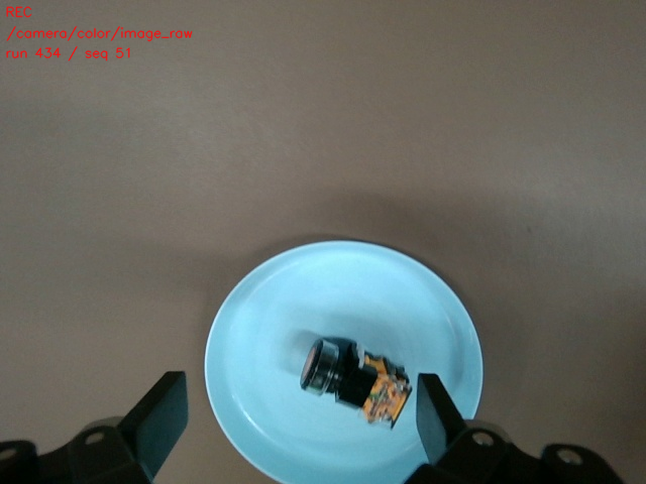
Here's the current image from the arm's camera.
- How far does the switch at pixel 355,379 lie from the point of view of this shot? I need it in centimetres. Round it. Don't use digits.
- Twenty-five centimetres.
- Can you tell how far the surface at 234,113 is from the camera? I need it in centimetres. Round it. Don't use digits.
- Twenty-five centimetres.
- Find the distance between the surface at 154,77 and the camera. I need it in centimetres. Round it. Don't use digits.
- Twenty-five centimetres.
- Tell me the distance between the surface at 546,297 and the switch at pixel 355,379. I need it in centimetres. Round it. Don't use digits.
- Fourteen centimetres.
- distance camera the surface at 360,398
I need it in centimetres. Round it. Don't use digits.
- Twenty-five centimetres.
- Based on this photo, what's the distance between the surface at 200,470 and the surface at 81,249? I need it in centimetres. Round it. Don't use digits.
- Nineteen centimetres.
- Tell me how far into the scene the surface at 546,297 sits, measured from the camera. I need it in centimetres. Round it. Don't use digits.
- Twenty-six centimetres.
